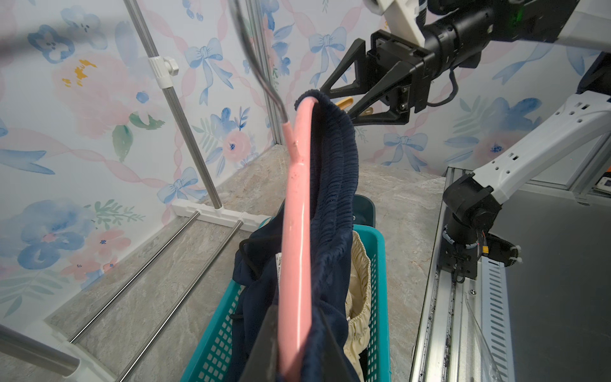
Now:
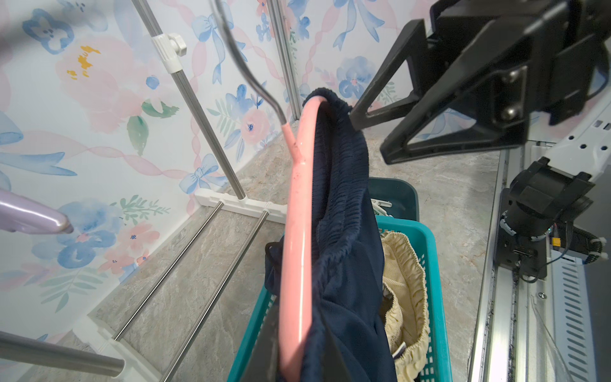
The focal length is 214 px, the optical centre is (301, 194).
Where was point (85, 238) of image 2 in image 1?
[51, 238]
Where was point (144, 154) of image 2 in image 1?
[126, 161]
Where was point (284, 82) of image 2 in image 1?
[266, 110]
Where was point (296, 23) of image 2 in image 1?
[279, 62]
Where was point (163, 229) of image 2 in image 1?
[135, 236]
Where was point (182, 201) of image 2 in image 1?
[158, 211]
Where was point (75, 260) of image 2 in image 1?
[36, 260]
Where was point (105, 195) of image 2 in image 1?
[80, 197]
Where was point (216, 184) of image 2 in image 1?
[194, 197]
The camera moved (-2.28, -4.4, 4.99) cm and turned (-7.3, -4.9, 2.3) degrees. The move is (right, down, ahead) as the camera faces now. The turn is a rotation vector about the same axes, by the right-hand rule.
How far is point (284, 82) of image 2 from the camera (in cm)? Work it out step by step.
Match in image 1: (266, 110)
Lens distortion: small, but non-square pixels can throw off triangulation
Estimated depth ≈ 88.3 cm
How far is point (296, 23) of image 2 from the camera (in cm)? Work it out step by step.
Match in image 1: (279, 62)
Lens distortion: small, but non-square pixels can throw off triangulation
Estimated depth ≈ 74.1 cm
